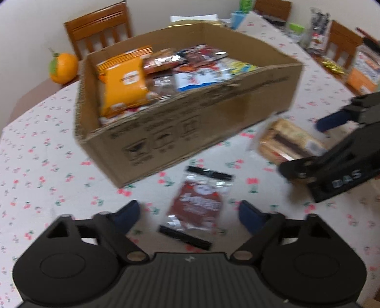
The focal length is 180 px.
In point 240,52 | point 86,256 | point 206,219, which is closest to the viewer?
point 86,256

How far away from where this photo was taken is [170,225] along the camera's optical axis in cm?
15.0

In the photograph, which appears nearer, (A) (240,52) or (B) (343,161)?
(B) (343,161)

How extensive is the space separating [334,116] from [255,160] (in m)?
0.128

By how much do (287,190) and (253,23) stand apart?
1.520 feet

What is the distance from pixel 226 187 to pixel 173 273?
126 mm

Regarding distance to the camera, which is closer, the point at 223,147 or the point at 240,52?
the point at 223,147

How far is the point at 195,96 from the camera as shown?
5.31 inches

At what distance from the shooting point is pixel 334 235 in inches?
2.41

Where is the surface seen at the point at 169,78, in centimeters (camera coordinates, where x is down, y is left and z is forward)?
(-10.4, 2.8, 23.2)

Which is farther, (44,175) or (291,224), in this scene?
(44,175)

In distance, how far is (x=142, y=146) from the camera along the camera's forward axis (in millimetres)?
146

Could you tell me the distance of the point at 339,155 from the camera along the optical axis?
97 millimetres

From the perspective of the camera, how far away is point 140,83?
184 millimetres

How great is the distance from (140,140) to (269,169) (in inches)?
5.17

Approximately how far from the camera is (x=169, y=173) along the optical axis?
183 millimetres

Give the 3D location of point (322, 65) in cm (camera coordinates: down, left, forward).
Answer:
(-24.3, -35.8, 34.9)

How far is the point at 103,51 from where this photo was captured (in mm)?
265

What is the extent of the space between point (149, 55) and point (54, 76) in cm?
29.8

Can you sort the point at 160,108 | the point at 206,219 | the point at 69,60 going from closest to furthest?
the point at 160,108 → the point at 206,219 → the point at 69,60

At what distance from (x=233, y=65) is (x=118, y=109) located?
0.574 feet

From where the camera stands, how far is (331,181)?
91mm

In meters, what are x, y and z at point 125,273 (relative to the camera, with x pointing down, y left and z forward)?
(0.039, 0.021, 0.047)
